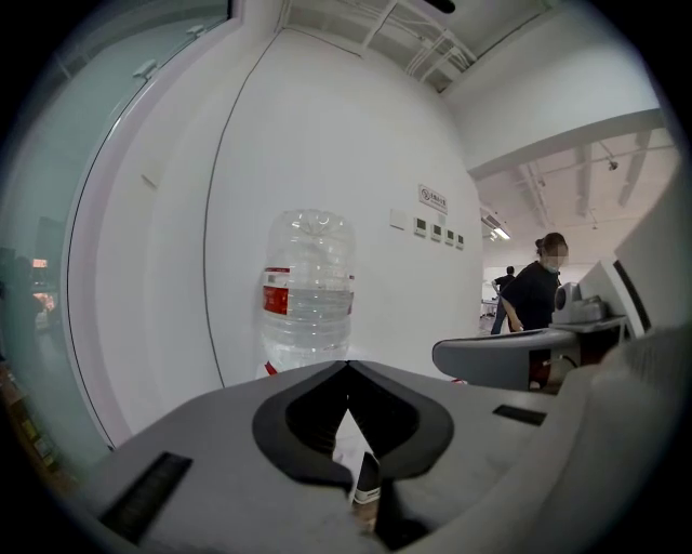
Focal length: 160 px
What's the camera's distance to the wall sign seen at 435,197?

About 0.897 metres from the camera.

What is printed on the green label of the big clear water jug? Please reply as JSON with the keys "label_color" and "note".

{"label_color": "red and white", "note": "The jug's label is not green, and its print is too small to read here."}

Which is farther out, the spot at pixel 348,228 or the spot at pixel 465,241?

The spot at pixel 465,241, I'd say.

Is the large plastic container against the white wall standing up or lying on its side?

Standing upright

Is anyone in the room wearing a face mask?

Yes, the nearer person on the right appears to have a mask on.

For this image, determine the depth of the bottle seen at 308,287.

That's 0.354 metres.

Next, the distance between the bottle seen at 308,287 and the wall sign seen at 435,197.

Around 0.991 metres, point to point.

